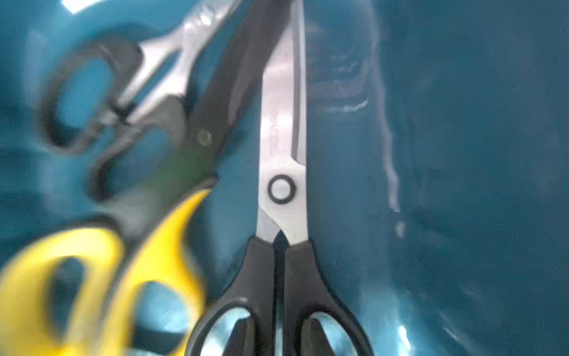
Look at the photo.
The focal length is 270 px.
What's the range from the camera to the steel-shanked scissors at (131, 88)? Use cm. Roughly 10.9 centimeters from the viewpoint.
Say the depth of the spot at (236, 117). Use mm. The spot at (236, 117) sits about 111 millimeters away.
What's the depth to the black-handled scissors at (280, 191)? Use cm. About 10.7 centimeters from the camera.
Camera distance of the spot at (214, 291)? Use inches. Maybe 4.5 inches.
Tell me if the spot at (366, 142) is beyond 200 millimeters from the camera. no
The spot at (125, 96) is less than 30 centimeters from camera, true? yes
